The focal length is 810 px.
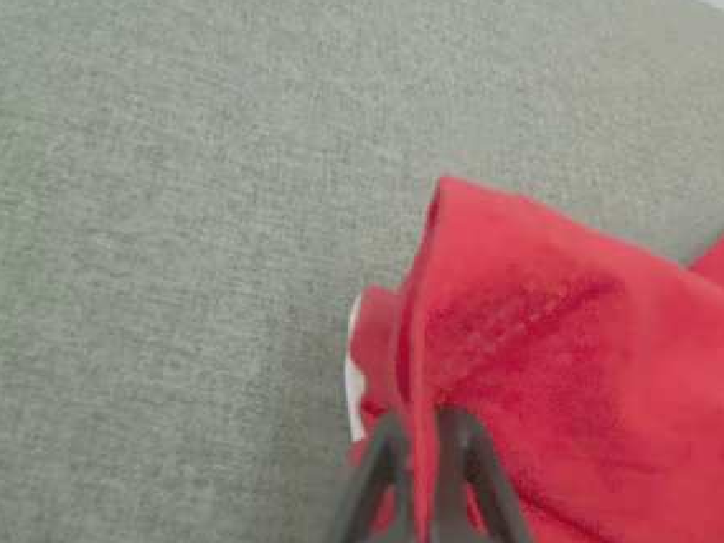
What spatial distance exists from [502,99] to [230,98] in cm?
7.2

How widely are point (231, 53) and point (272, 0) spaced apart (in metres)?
0.026

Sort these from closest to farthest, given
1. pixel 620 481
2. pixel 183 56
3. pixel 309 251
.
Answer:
pixel 620 481
pixel 309 251
pixel 183 56

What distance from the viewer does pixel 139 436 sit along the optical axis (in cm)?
11.8

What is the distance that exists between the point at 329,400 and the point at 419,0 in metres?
0.133

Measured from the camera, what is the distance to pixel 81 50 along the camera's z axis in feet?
0.539

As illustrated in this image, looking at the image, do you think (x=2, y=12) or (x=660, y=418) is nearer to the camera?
(x=660, y=418)

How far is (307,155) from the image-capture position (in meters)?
0.166

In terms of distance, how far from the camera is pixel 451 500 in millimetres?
83

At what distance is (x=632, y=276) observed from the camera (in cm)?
11.0

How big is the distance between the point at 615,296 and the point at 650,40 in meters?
0.190

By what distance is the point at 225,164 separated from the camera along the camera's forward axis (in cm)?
15.7

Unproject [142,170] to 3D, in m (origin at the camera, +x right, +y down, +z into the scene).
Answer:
(-0.039, -0.018, 0.149)

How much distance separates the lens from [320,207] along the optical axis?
15.8 centimetres

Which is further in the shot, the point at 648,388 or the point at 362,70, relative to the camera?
the point at 362,70

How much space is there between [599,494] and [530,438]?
13mm

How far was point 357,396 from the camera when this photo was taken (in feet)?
0.431

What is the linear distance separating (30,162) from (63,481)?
0.194 feet

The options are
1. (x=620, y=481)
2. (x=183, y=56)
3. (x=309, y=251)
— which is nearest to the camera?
(x=620, y=481)

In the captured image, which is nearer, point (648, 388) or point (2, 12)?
point (648, 388)

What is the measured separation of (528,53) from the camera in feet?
0.745

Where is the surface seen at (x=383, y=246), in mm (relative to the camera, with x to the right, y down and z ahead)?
(4, -5, 158)

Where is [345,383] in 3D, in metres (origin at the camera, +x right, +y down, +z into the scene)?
(-0.003, 0.019, 0.134)
